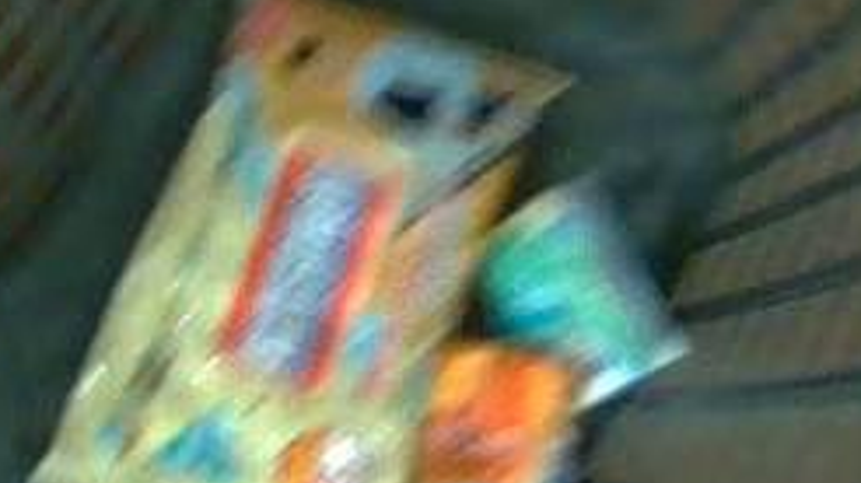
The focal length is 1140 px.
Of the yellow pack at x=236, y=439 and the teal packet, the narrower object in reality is the teal packet.
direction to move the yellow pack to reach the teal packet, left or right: right
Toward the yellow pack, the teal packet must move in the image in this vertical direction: down.
